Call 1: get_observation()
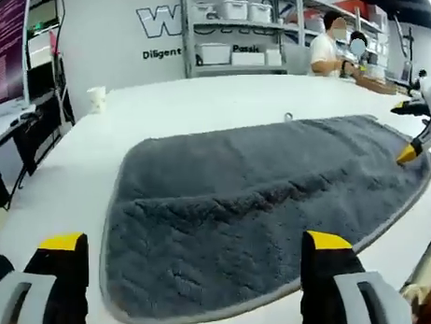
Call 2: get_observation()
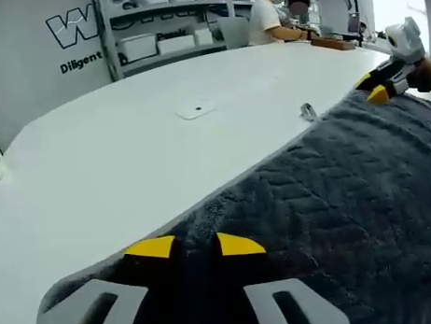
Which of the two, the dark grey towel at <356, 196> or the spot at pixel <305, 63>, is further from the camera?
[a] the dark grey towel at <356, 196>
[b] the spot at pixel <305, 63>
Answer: b
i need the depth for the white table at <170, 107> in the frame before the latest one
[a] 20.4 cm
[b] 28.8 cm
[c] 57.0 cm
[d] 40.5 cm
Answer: c
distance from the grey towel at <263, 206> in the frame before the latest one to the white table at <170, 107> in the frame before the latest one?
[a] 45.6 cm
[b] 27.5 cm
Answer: a
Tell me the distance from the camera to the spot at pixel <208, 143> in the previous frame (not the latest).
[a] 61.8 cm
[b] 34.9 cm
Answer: b
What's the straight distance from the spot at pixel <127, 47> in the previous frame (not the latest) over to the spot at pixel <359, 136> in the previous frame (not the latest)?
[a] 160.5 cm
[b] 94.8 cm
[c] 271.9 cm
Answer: c
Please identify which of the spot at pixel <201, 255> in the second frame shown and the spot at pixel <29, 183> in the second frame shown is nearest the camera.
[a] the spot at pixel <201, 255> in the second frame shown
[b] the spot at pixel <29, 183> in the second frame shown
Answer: a
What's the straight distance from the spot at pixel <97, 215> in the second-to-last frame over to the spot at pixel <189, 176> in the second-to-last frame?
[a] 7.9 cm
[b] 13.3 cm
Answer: b
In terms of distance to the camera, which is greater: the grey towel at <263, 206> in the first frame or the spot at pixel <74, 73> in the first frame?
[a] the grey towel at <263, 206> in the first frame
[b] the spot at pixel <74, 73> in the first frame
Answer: b
